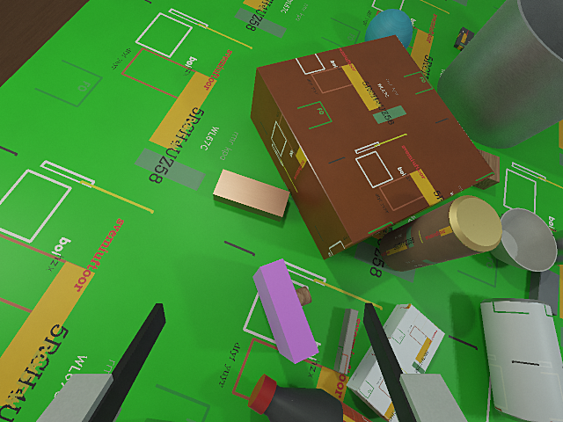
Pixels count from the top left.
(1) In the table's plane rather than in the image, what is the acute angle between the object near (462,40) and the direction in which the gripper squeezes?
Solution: 62°.
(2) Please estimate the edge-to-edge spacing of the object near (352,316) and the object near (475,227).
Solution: 7.4 cm.
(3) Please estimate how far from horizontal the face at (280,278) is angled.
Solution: 0°.
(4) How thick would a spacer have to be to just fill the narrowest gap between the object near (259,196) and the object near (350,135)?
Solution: 0.6 cm.
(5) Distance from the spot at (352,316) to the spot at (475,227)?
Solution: 15.5 cm.
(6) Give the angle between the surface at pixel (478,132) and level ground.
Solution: 88°.
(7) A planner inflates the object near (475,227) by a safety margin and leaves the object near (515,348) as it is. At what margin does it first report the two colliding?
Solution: 8.4 cm.
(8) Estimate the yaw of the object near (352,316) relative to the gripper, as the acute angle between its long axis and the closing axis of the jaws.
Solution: 73°.
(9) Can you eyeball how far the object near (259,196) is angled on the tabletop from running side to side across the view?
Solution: 16°.
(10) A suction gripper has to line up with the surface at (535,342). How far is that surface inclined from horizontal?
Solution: 24°.
